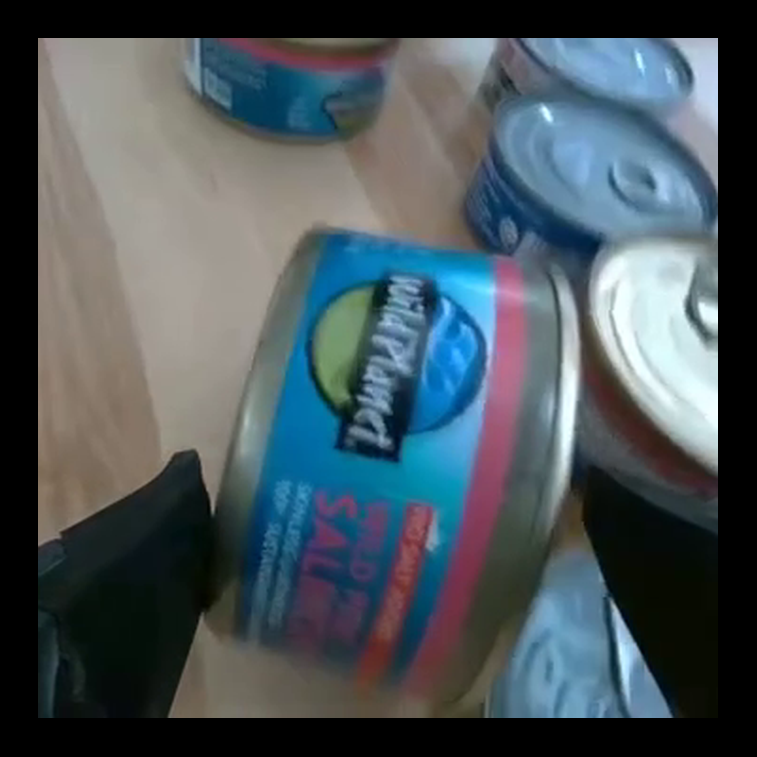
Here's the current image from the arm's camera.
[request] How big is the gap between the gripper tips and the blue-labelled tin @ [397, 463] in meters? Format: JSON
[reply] {"result_m": 0.026}
